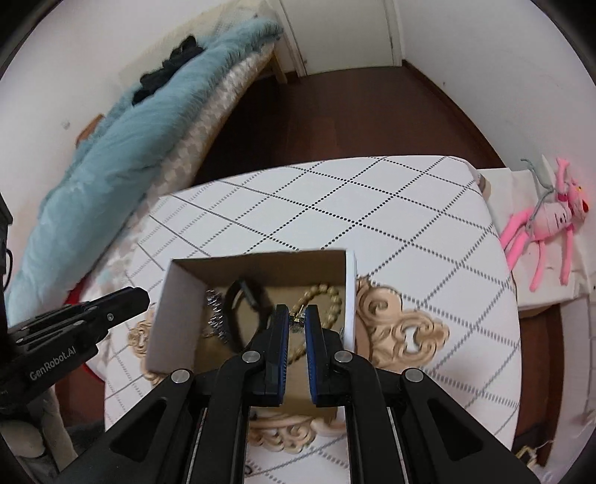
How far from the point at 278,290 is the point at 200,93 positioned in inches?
25.22

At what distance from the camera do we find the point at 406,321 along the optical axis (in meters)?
0.187

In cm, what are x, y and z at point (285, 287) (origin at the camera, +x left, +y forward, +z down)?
(1.1, 23.3, 3.5)

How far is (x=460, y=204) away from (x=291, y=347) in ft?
0.819

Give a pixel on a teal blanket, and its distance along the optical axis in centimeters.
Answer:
(149,142), 36.6 centimeters

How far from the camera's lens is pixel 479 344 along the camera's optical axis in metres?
0.151

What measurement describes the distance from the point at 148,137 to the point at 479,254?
23.24 inches

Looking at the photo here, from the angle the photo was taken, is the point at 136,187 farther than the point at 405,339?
Yes

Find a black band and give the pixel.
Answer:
[238,298]

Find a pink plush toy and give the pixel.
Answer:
[551,220]

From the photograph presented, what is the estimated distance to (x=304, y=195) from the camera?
28.7cm

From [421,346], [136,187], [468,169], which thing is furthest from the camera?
[136,187]

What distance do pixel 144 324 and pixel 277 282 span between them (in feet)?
0.709

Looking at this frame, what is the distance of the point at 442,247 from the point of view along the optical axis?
0.206m

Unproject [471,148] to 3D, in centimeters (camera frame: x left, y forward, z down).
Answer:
(-83.1, 77.0, -49.8)

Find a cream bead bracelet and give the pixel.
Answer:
(329, 290)

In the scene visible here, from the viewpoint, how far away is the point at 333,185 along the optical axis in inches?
11.13

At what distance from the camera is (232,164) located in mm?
1107

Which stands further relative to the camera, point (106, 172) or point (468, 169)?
point (106, 172)

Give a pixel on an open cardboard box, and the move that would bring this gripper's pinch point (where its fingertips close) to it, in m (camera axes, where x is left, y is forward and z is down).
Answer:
[179,290], offset (0.122, 0.085, 0.003)

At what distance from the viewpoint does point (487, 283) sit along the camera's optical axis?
0.567 ft

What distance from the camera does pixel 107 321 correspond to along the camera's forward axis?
0.099m
